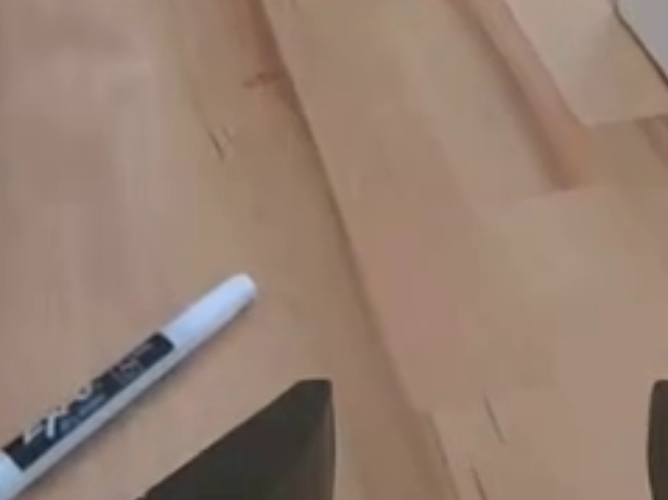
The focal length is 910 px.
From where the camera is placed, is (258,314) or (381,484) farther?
(258,314)

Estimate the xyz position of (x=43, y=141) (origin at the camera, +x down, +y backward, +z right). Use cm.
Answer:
(-3.5, -30.0, -9.2)

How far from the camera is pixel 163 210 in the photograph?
0.929 ft

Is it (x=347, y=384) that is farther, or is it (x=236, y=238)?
(x=236, y=238)

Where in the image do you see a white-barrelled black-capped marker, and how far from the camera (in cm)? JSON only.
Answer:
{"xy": [74, 437], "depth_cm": 23.1}

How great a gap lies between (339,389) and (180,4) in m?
0.173

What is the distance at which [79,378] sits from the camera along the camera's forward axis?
9.70 inches

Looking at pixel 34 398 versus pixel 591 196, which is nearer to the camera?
pixel 34 398

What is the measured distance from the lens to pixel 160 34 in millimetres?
335

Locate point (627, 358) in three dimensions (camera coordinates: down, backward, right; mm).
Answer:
(31, -253, 85)

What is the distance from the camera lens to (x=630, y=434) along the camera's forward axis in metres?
0.239

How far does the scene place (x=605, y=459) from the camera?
0.234 meters

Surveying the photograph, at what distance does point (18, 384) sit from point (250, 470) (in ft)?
0.598

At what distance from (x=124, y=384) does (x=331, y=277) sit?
0.067 metres

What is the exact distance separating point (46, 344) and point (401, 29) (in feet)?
0.571

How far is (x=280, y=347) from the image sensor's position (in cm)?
25.4

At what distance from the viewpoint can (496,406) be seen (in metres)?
0.244

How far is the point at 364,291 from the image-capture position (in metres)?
0.266
